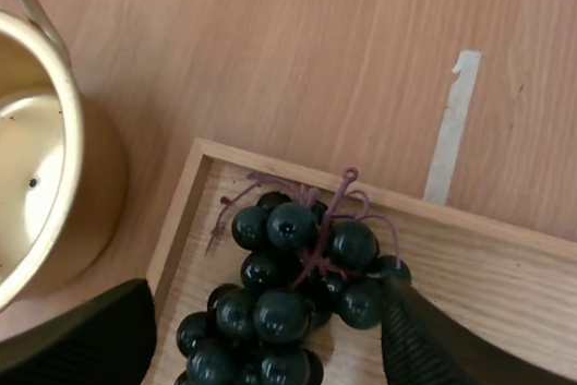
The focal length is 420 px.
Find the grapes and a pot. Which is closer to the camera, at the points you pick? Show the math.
Grapes: at (286, 301), depth ≈ 16.3 cm
Pot: at (17, 201), depth ≈ 26.6 cm
Compare the depths: 16.3 < 26.6
Answer: grapes
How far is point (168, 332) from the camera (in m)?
0.227
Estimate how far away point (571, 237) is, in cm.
21.0
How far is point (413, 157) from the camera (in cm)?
23.0
